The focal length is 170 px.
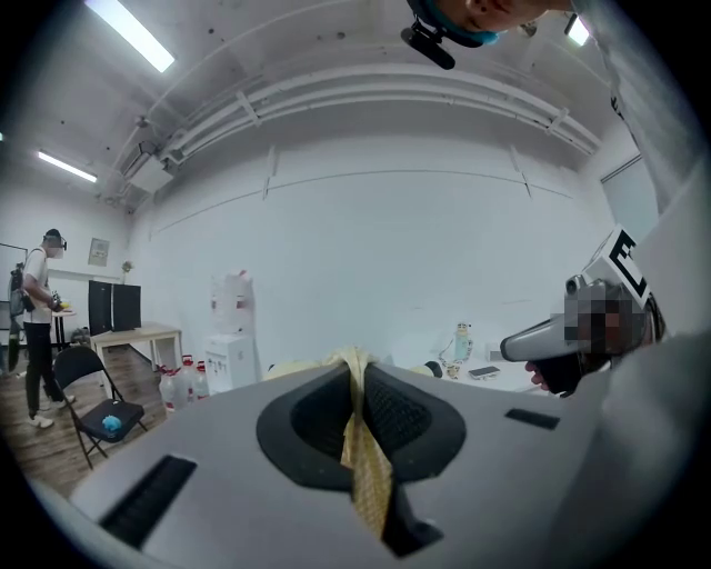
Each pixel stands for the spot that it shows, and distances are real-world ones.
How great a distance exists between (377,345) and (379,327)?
0.127m

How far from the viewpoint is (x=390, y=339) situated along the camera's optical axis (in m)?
1.111

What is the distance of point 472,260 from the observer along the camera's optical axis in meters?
1.074

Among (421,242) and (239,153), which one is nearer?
(421,242)

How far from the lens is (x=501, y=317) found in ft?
3.318

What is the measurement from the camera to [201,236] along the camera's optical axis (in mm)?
1430

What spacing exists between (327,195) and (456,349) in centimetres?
143.1

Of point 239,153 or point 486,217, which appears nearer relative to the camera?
point 486,217

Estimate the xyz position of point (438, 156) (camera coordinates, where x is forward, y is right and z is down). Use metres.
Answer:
(1.176, 0.743, -1.116)

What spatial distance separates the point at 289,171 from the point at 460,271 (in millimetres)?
1685

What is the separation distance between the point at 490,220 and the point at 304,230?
4.857 ft

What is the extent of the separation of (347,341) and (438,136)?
2008 millimetres

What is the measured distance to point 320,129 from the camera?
1359mm

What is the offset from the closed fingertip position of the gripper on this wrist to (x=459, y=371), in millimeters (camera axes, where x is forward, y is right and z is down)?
(585, 515, 386)

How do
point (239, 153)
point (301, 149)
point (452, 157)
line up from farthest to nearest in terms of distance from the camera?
1. point (239, 153)
2. point (301, 149)
3. point (452, 157)

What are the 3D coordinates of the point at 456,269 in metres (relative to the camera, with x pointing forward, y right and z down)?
(1.087, 0.729, -0.097)

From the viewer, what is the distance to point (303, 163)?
1330 mm

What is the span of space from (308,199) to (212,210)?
3.880 ft

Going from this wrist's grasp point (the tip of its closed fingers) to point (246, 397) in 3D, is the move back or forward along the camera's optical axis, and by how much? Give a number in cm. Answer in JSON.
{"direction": "back", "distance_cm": 3.7}

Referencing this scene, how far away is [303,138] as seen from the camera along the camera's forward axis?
1.372m

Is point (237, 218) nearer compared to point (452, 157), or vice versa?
point (452, 157)

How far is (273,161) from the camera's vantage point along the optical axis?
1383mm

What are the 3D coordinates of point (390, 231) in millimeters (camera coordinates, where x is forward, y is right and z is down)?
(1168, 266, -371)

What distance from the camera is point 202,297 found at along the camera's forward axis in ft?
4.466

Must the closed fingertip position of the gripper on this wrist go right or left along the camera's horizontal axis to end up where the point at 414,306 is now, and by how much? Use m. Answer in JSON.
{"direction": "right", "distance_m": 0.413}

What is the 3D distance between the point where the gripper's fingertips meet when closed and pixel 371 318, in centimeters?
105.3

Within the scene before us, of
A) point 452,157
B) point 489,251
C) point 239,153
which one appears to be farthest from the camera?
point 239,153
